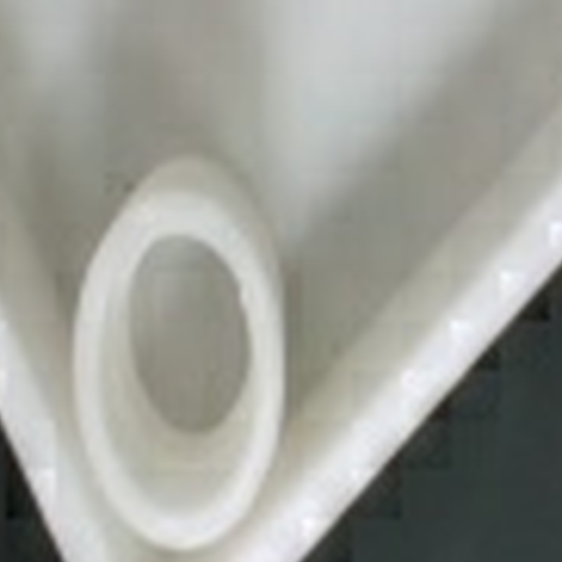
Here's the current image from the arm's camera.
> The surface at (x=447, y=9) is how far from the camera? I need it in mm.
169 mm
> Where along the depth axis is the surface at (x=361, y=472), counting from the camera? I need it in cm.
15.0 cm
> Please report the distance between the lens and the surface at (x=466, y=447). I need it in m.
0.181 m
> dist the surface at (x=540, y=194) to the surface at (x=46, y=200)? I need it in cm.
8.3 cm
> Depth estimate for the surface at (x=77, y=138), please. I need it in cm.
17.1 cm
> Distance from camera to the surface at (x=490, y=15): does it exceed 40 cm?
No
